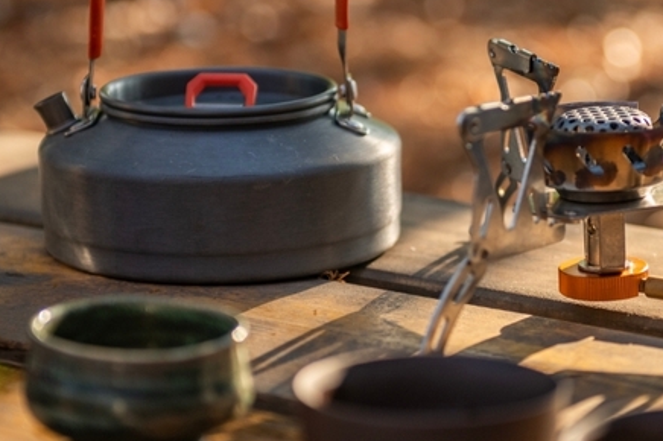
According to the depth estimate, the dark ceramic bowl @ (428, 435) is 64.1 cm from the camera.
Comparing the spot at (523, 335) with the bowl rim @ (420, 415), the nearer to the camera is the bowl rim @ (420, 415).
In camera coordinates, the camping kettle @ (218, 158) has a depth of 90.4 cm.
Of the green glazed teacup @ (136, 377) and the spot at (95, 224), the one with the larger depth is the spot at (95, 224).
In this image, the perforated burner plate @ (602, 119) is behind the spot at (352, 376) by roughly 13.7 cm.
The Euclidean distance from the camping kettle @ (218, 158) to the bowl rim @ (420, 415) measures 25.2 cm.
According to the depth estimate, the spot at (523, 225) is 79.8 cm from the camera.
